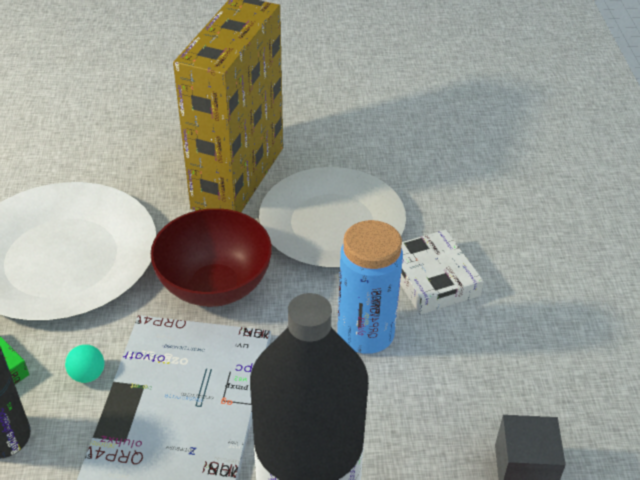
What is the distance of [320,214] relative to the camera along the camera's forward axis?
1.14m

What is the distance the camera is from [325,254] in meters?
1.08

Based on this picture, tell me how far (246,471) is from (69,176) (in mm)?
505

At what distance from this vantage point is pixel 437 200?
1.16 metres

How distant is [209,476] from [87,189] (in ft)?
1.45

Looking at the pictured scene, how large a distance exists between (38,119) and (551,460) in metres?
0.84

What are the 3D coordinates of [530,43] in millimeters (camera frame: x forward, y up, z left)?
(1430, 309, -331)

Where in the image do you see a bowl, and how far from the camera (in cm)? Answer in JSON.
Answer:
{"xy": [211, 256], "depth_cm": 107.8}

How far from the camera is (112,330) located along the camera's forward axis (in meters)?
1.00

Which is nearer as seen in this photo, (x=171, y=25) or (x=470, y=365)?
(x=470, y=365)

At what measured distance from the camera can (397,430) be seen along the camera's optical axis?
3.003ft

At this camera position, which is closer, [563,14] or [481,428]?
[481,428]

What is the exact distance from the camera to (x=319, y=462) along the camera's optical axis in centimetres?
67.2

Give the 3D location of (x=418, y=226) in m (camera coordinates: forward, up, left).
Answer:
(1.129, 0.017, -0.122)

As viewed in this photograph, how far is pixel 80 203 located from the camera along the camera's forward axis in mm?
1134

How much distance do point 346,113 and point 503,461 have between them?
0.60 metres

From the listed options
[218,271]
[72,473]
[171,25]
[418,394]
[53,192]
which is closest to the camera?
[72,473]

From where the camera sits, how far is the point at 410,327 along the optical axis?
1.01 m

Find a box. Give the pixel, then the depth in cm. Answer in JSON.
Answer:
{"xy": [231, 104], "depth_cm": 101.8}
